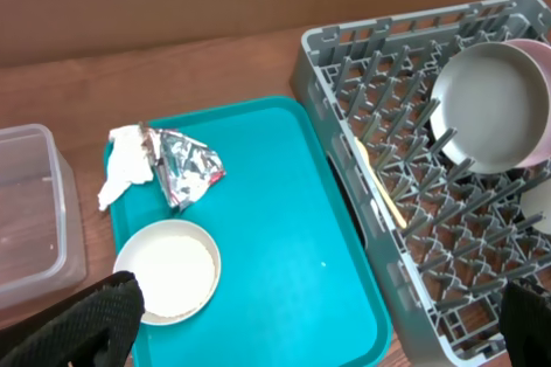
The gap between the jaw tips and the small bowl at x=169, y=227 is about 439 mm.
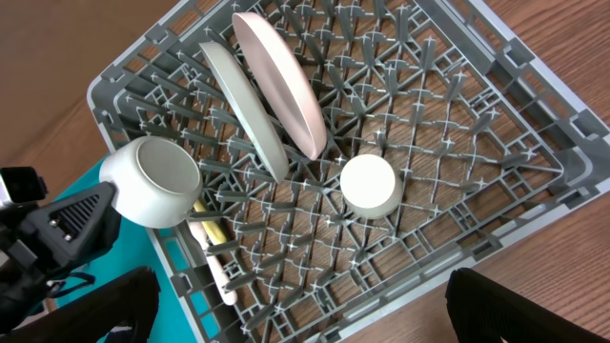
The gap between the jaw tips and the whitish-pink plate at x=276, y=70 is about 220 mm.
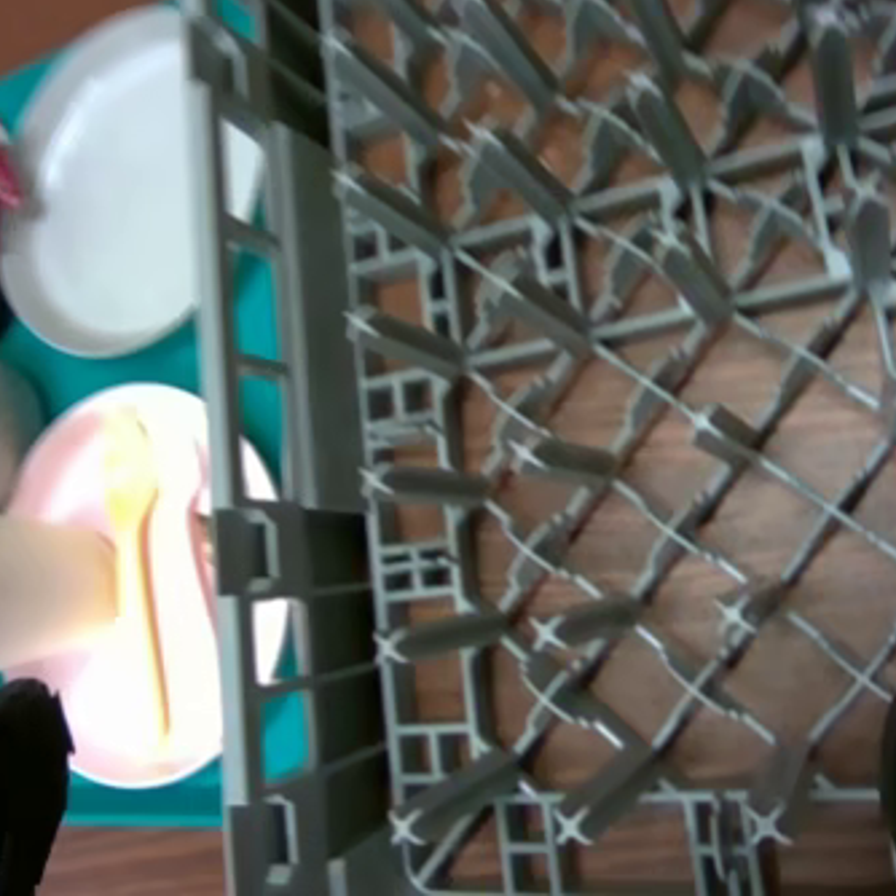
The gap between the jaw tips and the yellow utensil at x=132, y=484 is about 375 mm.
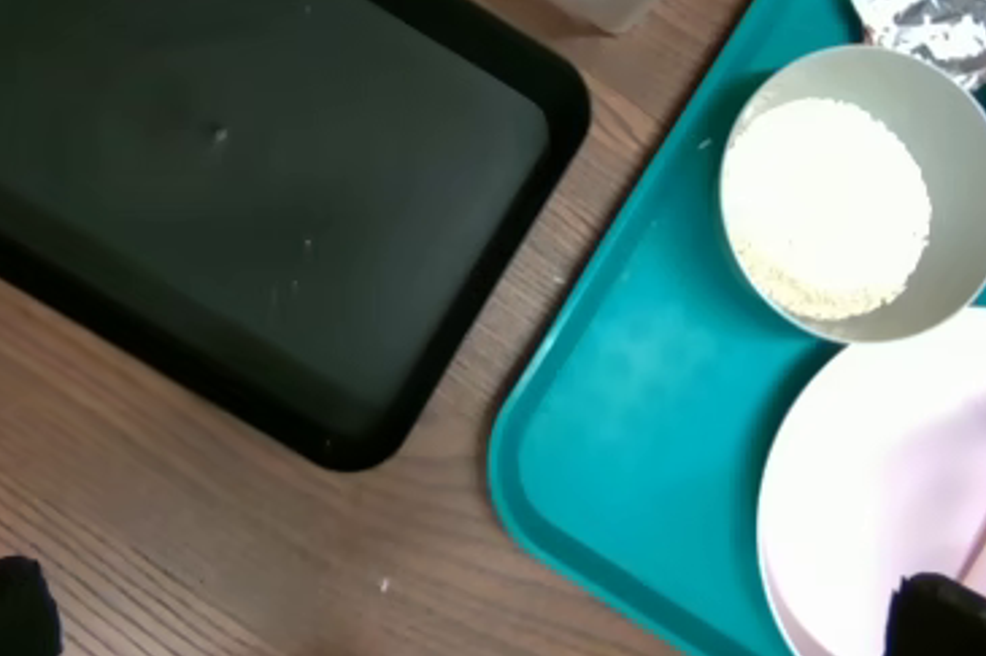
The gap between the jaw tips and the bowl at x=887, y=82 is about 341 mm.
